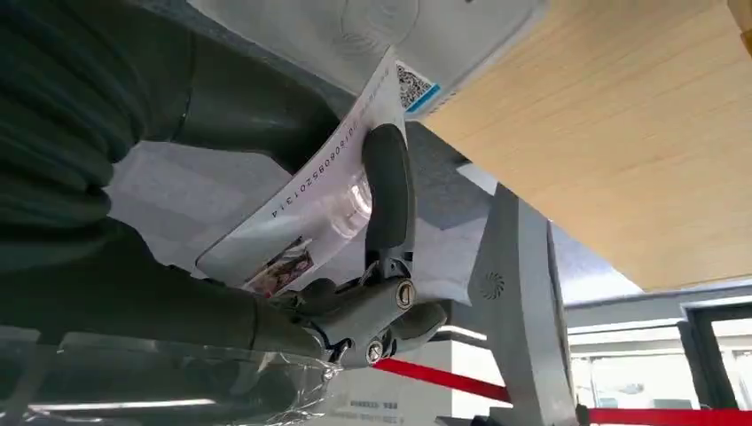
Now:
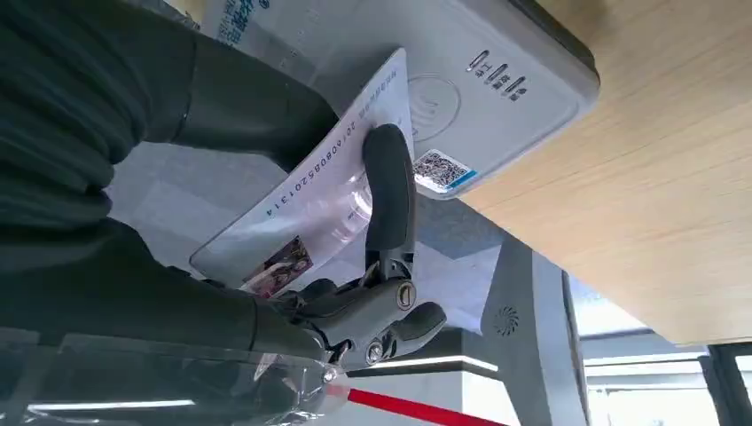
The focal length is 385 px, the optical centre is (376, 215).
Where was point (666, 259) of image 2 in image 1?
[633, 196]
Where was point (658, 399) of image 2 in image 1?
[638, 364]
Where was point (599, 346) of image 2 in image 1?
[583, 315]
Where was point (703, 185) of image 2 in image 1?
[663, 112]
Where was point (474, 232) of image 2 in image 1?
[462, 201]
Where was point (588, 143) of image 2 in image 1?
[552, 66]
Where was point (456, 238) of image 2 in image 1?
[445, 209]
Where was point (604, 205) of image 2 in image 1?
[571, 136]
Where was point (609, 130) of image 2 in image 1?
[572, 52]
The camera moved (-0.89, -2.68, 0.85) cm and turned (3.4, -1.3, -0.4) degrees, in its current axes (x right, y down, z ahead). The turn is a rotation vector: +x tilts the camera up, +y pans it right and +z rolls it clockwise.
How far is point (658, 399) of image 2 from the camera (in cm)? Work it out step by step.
Same point in image 1: (638, 364)
Lens distortion: small
With the camera's turn undone = (638, 364) rotated by (-3.4, 1.3, 0.4) degrees = (657, 396)
Disparity in y = 396 - 399 = -3 px, too small to triangulate
Depth by eye: about 303.8 cm
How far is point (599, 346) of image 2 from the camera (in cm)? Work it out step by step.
Same point in image 1: (583, 315)
Lens distortion: small
With the camera's turn undone = (583, 315) rotated by (-3.4, 1.3, 0.4) degrees = (597, 343)
Disparity in y = 343 - 346 = -3 px, too small to triangulate
Depth by eye: about 316.9 cm
